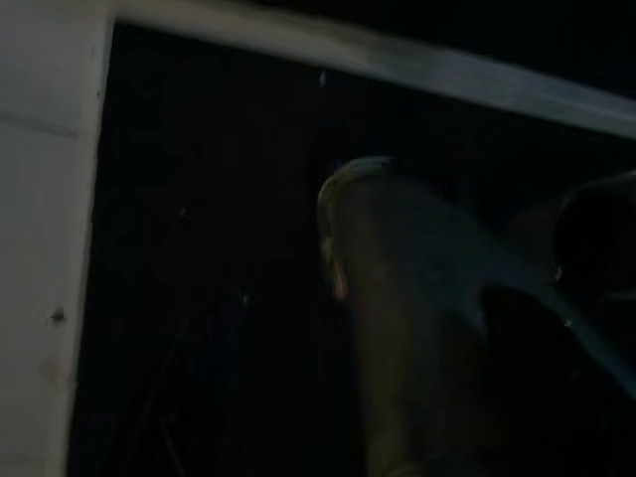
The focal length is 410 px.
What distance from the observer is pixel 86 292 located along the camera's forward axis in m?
0.53

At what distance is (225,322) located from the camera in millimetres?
92

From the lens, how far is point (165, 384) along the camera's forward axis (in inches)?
2.81

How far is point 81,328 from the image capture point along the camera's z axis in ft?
1.76

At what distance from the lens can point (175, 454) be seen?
0.212ft

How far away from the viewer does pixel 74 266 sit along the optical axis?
520 mm

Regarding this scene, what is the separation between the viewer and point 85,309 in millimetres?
530
